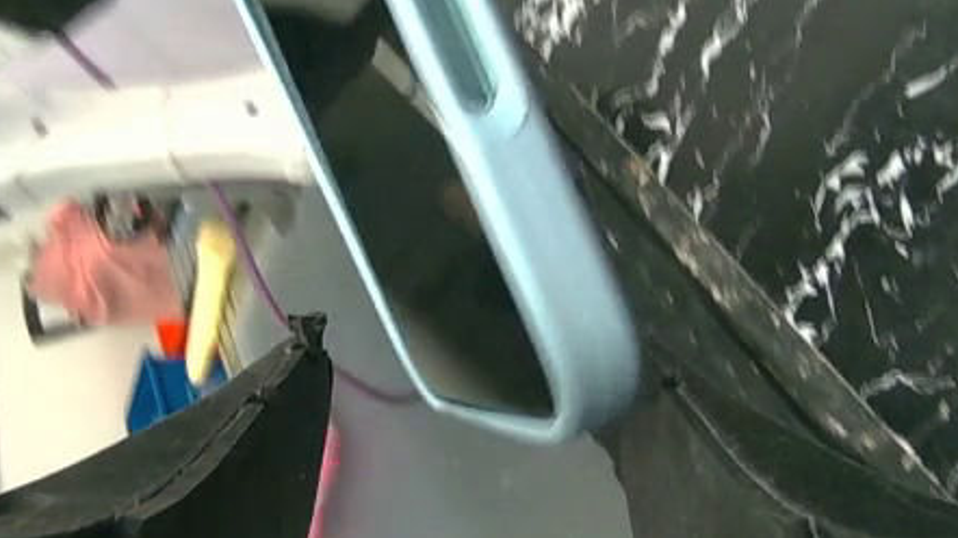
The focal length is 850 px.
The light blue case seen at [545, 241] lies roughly 5.5cm from the fingertips.
